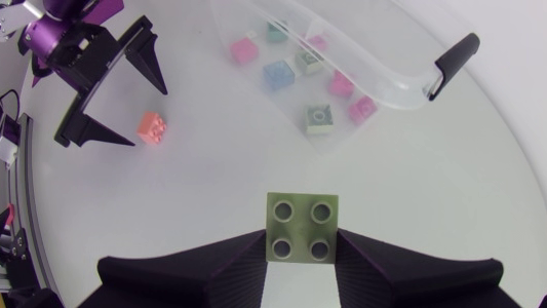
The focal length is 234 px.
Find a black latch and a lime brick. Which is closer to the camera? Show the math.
Black latch: at (452, 55), depth ≈ 11.9 cm
Lime brick: at (303, 226), depth ≈ 9.9 cm
Comparison: 9.9 < 11.9
Answer: lime brick
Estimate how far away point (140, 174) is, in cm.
24.3
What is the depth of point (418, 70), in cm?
36.2
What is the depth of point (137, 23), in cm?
17.0
